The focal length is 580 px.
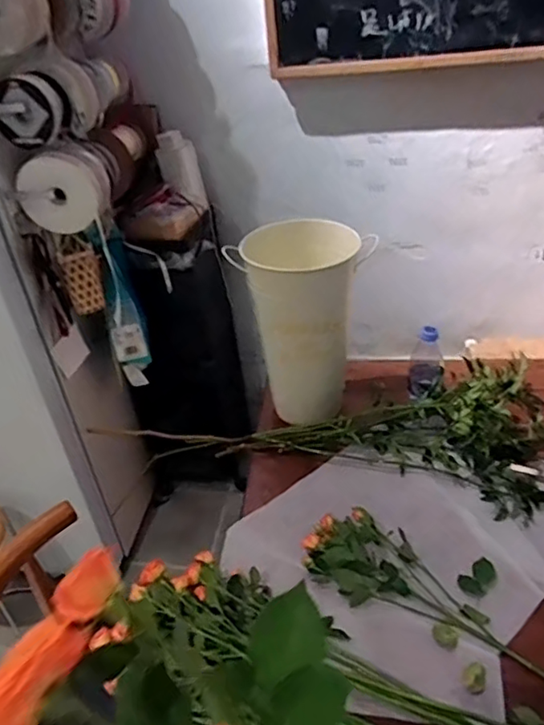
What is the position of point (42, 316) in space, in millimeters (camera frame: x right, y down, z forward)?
(-515, -104, 1306)

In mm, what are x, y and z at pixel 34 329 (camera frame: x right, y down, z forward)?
(-524, -74, 1283)

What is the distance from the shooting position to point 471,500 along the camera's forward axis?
0.906m

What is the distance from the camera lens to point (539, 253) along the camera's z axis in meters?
1.730

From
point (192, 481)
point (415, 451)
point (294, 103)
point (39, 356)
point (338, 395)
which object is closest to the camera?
point (415, 451)

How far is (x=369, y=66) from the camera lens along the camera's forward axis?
1408 millimetres

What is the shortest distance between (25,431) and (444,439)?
98.8 centimetres

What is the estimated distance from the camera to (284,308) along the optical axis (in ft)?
3.151

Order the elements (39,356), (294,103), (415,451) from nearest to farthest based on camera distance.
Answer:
(415,451) → (39,356) → (294,103)

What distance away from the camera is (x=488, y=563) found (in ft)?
2.680

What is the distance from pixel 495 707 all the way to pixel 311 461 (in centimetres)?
47.5

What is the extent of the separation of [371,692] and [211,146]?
1425 millimetres

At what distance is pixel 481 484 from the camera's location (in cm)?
92.6

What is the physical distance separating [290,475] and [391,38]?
106.2cm

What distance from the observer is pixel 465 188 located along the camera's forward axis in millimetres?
1645

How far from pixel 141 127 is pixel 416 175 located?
76.4 cm

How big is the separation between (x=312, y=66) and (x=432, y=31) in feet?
0.945

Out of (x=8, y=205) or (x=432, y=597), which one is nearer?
(x=432, y=597)

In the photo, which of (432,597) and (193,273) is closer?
(432,597)

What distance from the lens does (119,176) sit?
132.3 cm

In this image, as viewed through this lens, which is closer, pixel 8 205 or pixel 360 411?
pixel 360 411

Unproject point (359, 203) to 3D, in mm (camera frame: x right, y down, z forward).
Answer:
(259, -470, 1715)

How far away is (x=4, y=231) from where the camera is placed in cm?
118.7
